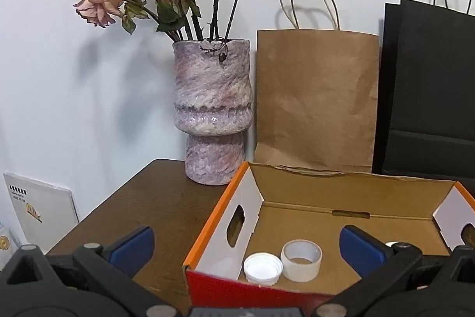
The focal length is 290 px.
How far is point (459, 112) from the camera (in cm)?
35.8
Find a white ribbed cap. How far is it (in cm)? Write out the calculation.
Position in the image: (262, 268)
Edge pixels: (243, 269), (283, 269)
Span in the image = 283 - 243 = 40 px
Real span ~ 4.2 cm
Distance from the camera = focal length * real span / span in the image = 290 * 4.2 / 40 = 30.4 cm
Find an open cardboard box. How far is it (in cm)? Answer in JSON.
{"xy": [343, 200], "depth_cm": 40.8}
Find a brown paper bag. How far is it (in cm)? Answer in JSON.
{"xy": [316, 98], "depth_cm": 45.0}
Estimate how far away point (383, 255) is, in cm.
9.5
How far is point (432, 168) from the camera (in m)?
0.396
